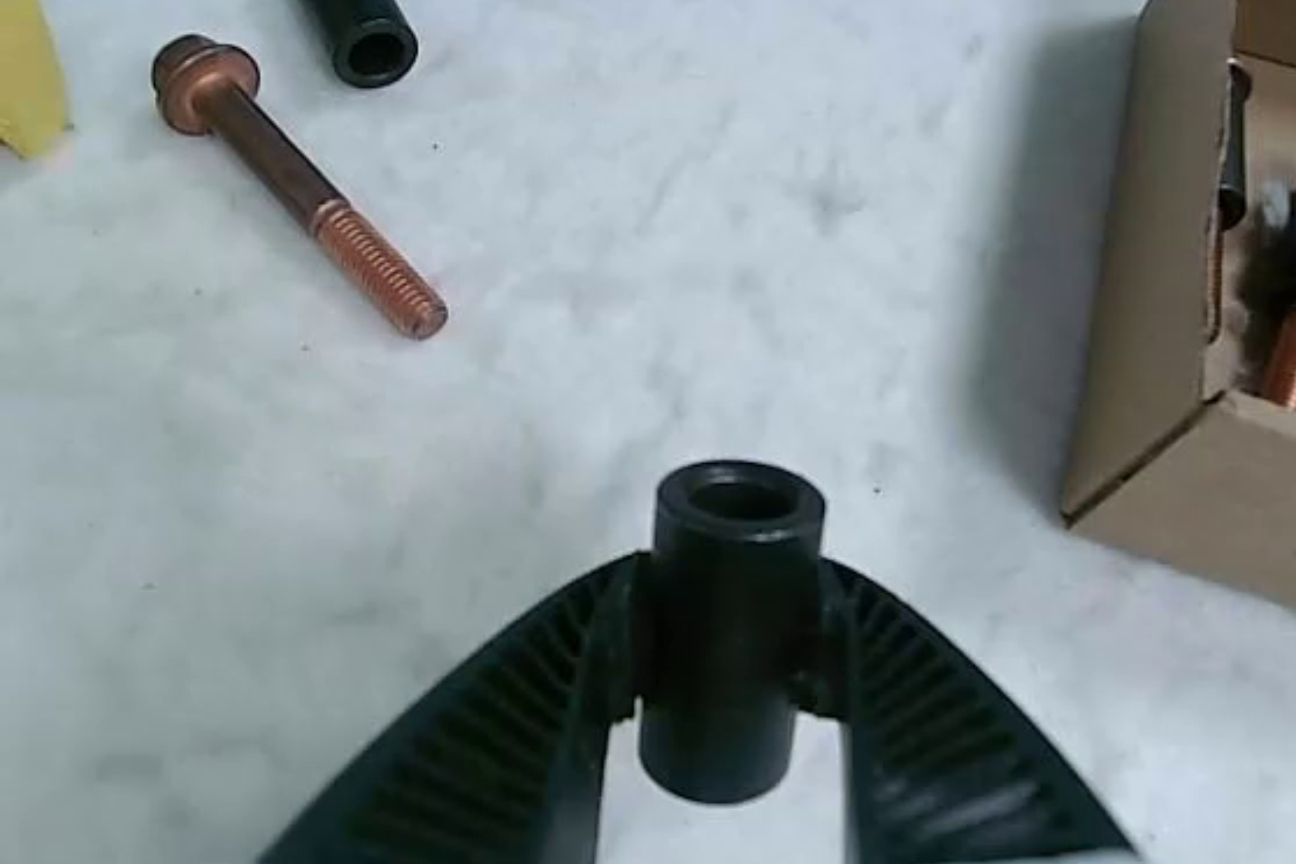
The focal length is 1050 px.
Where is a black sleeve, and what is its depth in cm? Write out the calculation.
Pixel: (735, 656)
Endpoints: (739, 461), (739, 802)
Size in the image = 802 - 461 = 341 px
Physical size: about 4.2 cm
Distance = focal length * physical size / size in the image = 1050 * 4.2 / 341 = 12.9 cm
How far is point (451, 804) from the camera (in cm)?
9.0
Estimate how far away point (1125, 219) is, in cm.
21.8
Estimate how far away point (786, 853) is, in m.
0.163
